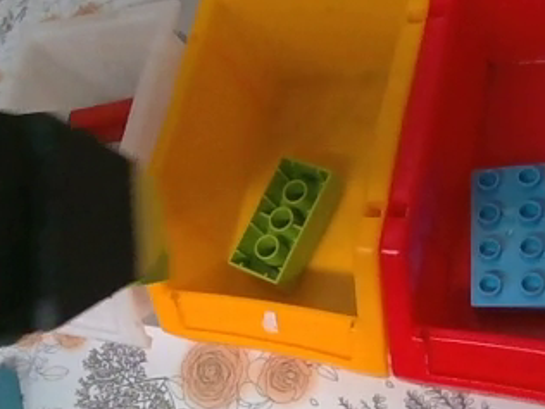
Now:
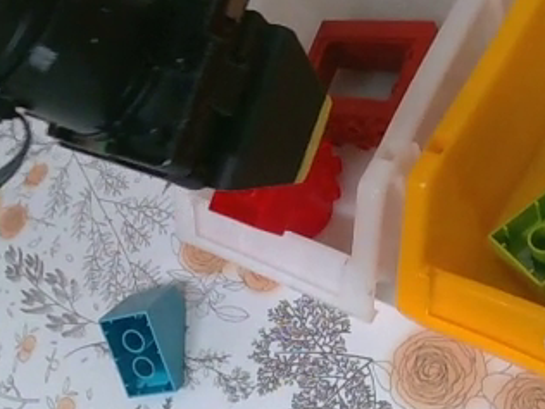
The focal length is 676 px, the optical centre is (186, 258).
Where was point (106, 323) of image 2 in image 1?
out of view
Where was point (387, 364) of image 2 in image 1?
[178, 378]
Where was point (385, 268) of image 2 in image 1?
[142, 301]
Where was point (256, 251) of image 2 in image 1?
hidden
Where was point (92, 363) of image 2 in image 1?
out of view
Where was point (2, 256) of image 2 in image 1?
out of view
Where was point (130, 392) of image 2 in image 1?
out of view
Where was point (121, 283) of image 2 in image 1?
out of view
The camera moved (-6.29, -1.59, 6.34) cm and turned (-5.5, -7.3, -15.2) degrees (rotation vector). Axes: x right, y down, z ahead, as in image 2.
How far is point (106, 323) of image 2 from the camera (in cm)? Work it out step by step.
Same point in image 1: out of view, so can't triangulate
Depth ≈ 36.2 cm
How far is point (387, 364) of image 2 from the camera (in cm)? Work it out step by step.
Same point in image 1: (178, 378)
Lens distortion: small
With the camera's turn undone = (178, 378) rotated by (5.5, 7.3, 15.2) degrees = (241, 318)
Disparity in x = 241 - 387 = -146 px
Pixels from centre = 241 - 186 = 55 px
Depth = (focal length * move right - pixels from centre * move ahead) / disparity = (676 * (-6.29) - 55 * 6.34) / (-146) = (-4252.04 - 348.7) / (-146) = -4600.74 / (-146) = 31.5 cm
